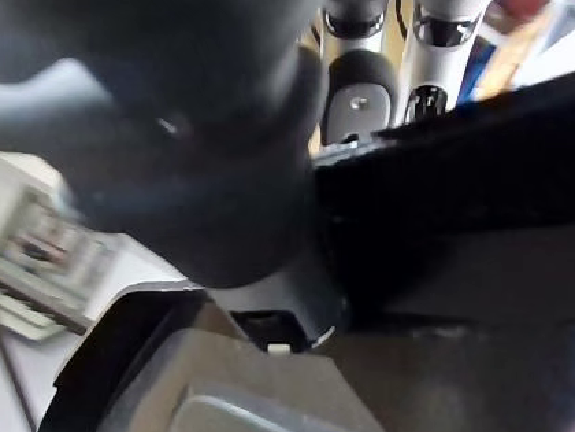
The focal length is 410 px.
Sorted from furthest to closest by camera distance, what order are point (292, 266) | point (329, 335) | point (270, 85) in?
point (329, 335) > point (292, 266) > point (270, 85)

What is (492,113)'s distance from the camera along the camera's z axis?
6.1 centimetres

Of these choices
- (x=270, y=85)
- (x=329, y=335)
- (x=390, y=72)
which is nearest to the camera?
(x=270, y=85)

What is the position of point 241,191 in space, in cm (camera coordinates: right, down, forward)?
(-0.7, -0.4, 6.6)

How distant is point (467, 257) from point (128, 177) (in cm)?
6.3

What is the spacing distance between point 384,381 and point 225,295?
4.4 cm

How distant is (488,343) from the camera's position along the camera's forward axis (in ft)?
0.281

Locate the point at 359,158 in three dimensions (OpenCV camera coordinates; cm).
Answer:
(1.3, -1.1, 7.6)

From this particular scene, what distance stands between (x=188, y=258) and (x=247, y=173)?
0.023 meters

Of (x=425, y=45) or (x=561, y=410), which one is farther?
(x=425, y=45)

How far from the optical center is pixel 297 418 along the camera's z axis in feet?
0.370

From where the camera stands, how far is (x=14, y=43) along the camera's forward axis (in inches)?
1.87

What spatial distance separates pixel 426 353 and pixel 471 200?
0.040 m

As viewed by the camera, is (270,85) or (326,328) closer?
(270,85)

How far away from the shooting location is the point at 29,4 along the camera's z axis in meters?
0.043

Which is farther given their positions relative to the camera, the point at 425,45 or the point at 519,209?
the point at 425,45

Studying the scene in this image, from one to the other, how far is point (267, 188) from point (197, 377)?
0.106 m

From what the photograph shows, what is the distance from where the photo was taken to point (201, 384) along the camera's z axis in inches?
5.81

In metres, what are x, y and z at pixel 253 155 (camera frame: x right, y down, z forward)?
(-0.005, -0.009, 0.063)

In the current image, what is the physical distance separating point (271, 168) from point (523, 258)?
1.98 inches

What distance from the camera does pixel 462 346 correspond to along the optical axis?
0.089 meters

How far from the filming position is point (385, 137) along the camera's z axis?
7.3cm

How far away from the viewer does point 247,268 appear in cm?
8.2
